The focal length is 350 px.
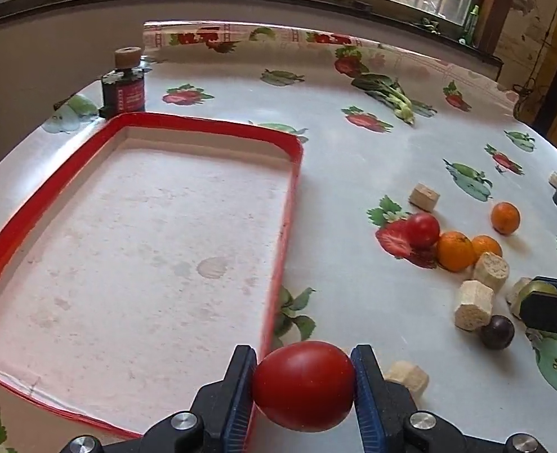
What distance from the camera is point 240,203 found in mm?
296

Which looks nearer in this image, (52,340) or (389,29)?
(52,340)

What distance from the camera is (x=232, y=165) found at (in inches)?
13.33

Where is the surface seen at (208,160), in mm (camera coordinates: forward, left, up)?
(339, 70, 66)

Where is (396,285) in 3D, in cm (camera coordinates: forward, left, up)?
(25.1, -9.0, -4.4)

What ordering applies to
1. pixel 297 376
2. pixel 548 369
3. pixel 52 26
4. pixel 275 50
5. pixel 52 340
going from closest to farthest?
1. pixel 297 376
2. pixel 52 340
3. pixel 548 369
4. pixel 275 50
5. pixel 52 26

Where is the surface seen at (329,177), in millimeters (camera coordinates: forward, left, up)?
(352, -52, 51)

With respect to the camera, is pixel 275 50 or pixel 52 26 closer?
pixel 275 50

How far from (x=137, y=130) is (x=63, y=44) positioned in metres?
1.42

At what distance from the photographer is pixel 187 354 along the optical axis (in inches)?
7.29

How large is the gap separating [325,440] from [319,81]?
601mm

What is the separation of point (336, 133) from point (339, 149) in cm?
4.7

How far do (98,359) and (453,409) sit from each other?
220mm

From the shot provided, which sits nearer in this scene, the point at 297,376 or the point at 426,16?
the point at 297,376

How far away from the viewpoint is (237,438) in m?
0.08

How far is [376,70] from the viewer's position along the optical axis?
2.210 ft

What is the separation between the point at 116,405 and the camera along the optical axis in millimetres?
154

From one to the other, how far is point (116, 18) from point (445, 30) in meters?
1.42

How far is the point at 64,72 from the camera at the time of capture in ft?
4.28

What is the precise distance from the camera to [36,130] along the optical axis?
0.33 m

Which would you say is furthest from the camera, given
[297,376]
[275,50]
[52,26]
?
[52,26]

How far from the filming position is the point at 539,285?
0.491 feet

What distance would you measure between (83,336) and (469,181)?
456 millimetres
